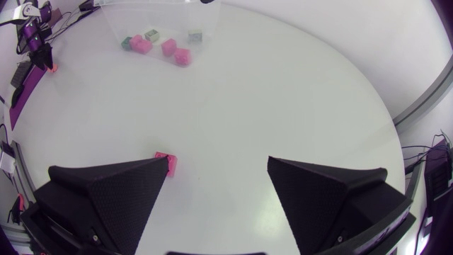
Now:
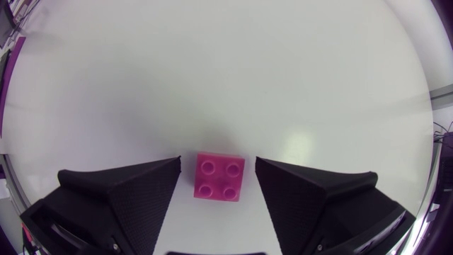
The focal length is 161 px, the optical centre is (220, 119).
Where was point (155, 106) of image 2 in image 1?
[143, 133]
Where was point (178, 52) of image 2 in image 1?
[157, 109]
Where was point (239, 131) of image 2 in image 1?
[178, 148]
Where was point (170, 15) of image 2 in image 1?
[156, 89]
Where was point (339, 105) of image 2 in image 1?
[242, 139]
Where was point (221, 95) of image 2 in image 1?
[172, 131]
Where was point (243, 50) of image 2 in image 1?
[187, 111]
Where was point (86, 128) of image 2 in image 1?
[105, 138]
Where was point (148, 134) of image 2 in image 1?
[138, 145]
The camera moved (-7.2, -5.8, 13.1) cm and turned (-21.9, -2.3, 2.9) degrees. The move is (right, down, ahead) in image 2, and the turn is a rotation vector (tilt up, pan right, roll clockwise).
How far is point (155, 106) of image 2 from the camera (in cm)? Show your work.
In image 1: (143, 133)
Lens distortion: too large to triangulate
Depth by eye ≈ 12.5 cm
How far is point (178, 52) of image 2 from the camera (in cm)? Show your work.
In image 1: (157, 109)
Lens distortion: too large to triangulate
Depth by eye ≈ 13.1 cm
